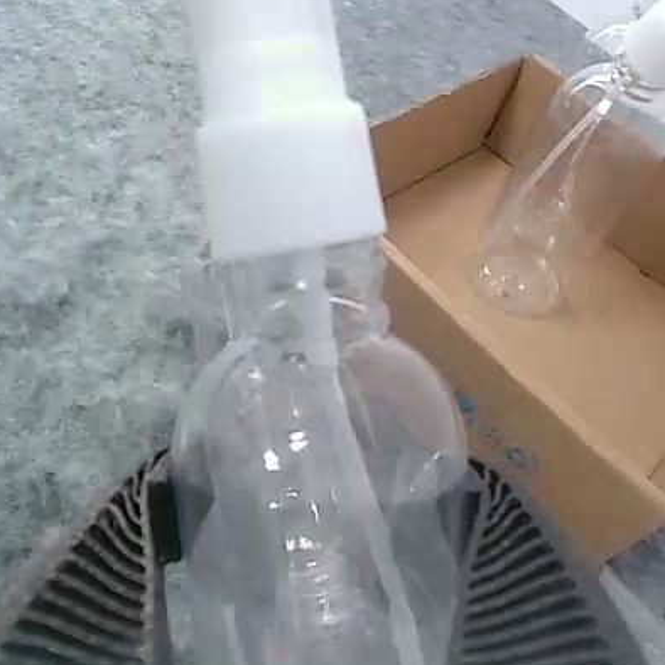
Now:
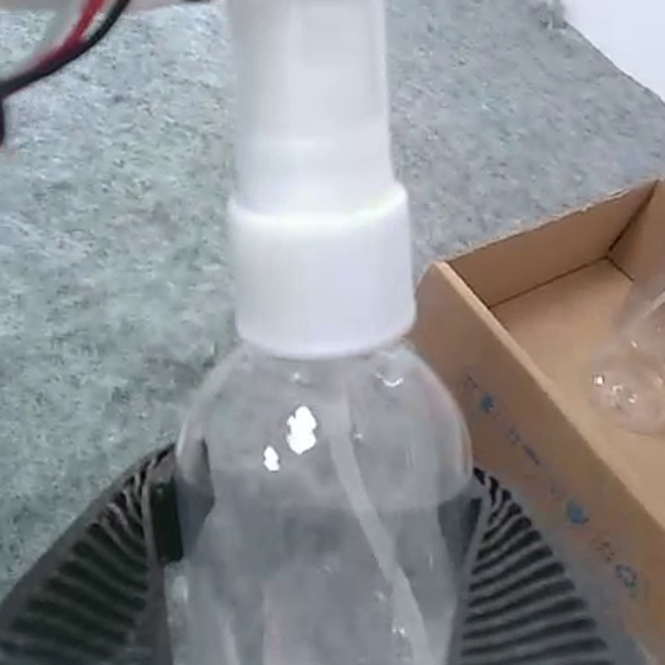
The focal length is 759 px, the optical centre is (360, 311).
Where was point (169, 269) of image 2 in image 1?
[8, 206]
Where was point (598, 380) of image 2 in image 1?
[484, 271]
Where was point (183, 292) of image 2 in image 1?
[27, 229]
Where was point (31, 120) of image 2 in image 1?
out of view
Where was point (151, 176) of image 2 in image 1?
out of view
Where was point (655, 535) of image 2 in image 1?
[536, 410]
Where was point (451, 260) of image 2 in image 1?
hidden
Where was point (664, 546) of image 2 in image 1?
[545, 419]
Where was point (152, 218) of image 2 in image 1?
out of view
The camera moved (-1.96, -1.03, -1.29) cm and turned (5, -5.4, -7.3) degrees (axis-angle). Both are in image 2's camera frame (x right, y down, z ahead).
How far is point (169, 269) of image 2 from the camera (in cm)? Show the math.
Match in image 1: (8, 206)
Lens distortion: small
With the camera's turn undone = (8, 206) rotated by (-5, 5.4, 7.3) degrees = (106, 238)
Parallax in x = 106 - 169 = -63 px
Pixels from centre = 106 - 360 = -254 px
Depth = (focal length * move right - pixels from centre * move ahead) / parallax = (759 * (-1.96) - (-254) * (-1.29)) / (-63) = (-1487.64 - 327.66) / (-63) = -1815.3 / (-63) = 28.8 cm
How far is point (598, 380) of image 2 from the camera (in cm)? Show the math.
Match in image 1: (484, 271)
Lens distortion: small
With the camera's turn undone = (484, 271) rotated by (-5, 5.4, 7.3) degrees = (559, 358)
Parallax in x = 559 - 598 = -39 px
Pixels from centre = 559 - 360 = 199 px
Depth = (focal length * move right - pixels from centre * move ahead) / parallax = (759 * (-1.96) - 199 * (-1.29)) / (-39) = (-1487.64 - (-256.71)) / (-39) = -1230.93 / (-39) = 31.6 cm
